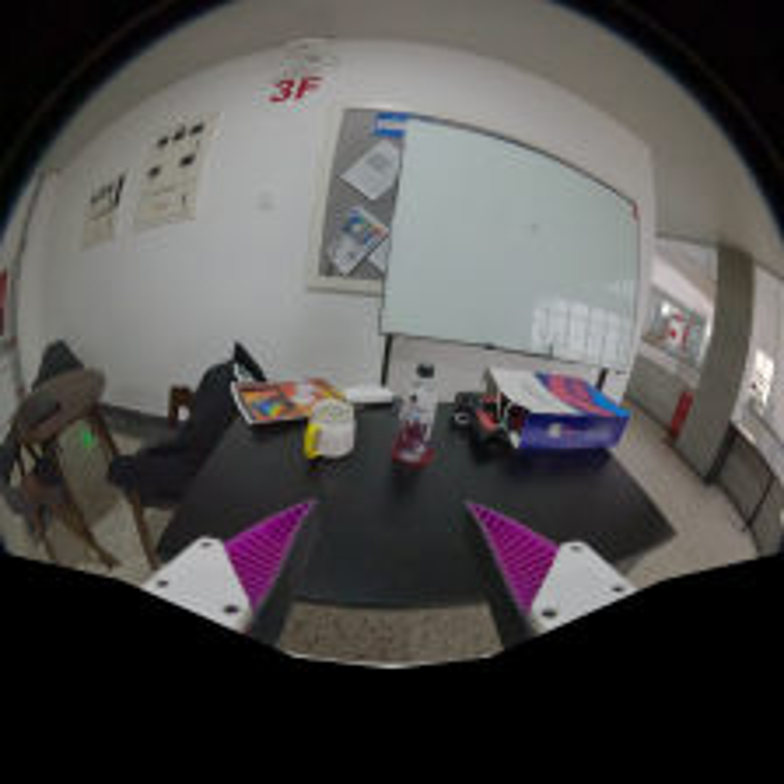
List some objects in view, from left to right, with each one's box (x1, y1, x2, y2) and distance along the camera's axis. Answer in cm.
1. white plastic object: [140, 539, 252, 630]; 6.9 cm
2. colorful magazine: [231, 378, 346, 424]; 76.4 cm
3. white mug: [304, 399, 357, 458]; 54.0 cm
4. gray bulletin board: [308, 105, 402, 294]; 108.3 cm
5. colorful magazine: [329, 206, 388, 276]; 131.0 cm
6. white plastic object: [343, 385, 392, 406]; 78.1 cm
7. whiteboard: [382, 119, 640, 371]; 99.2 cm
8. clear plastic bottle: [392, 364, 438, 466]; 54.8 cm
9. blue cardboard box: [490, 368, 630, 452]; 68.2 cm
10. white plastic object: [528, 542, 637, 634]; 7.0 cm

